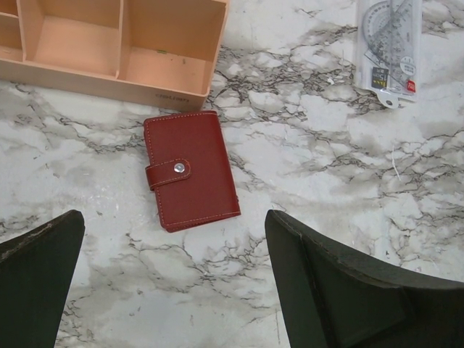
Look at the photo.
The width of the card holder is 3.1 inches.
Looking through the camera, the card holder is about 11.5 inches away.
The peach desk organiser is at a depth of 11.3 inches.
